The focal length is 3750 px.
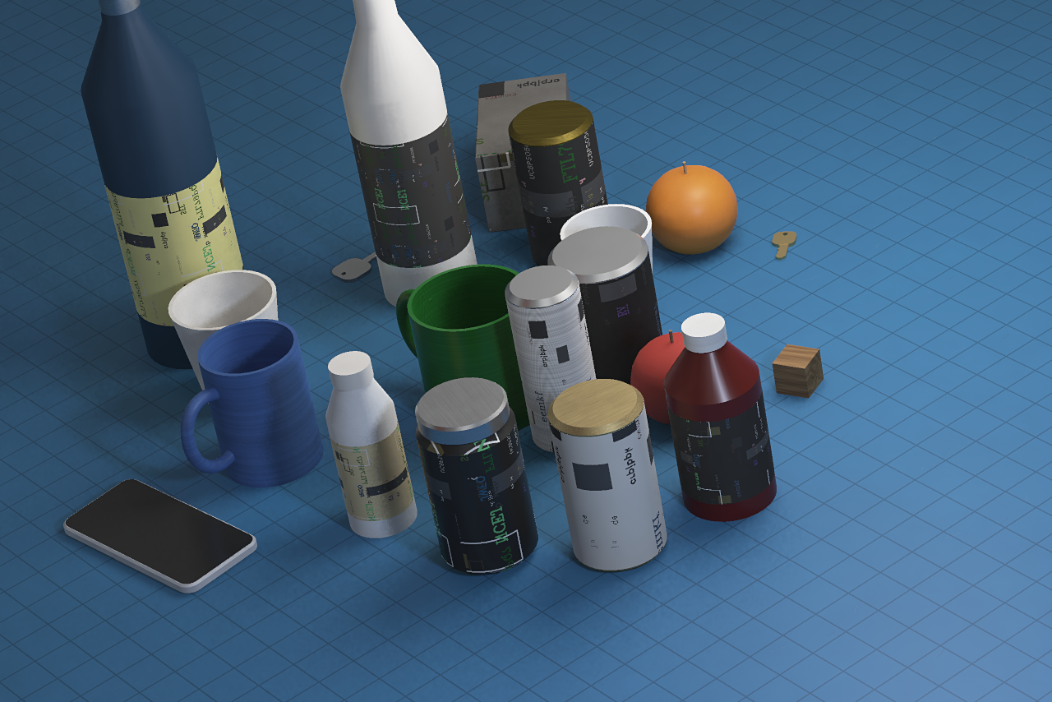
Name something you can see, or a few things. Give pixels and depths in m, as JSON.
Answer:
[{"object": "can", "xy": [555, 169], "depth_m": 2.863}]

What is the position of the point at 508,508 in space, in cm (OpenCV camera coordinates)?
(-1.2, 10.8, 257.3)

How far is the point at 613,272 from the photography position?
270.1 centimetres

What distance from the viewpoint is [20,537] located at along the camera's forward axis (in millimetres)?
2735

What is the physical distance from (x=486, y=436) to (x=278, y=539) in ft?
0.717

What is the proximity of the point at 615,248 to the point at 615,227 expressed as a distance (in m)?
0.030

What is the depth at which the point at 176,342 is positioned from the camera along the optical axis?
287.8 cm

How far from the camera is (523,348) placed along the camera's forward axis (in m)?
2.665

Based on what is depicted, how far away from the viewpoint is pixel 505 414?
2552 millimetres

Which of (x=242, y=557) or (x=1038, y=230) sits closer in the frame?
(x=242, y=557)

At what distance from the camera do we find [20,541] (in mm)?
2730

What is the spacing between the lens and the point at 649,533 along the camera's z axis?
2.570 metres

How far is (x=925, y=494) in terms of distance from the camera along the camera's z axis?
2599 mm

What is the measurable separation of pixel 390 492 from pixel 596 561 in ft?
0.541

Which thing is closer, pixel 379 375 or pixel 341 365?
pixel 341 365

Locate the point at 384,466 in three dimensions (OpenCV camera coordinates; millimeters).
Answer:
(-100, 81, 2631)

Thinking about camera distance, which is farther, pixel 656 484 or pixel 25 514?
pixel 25 514

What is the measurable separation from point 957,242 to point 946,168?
0.112 metres
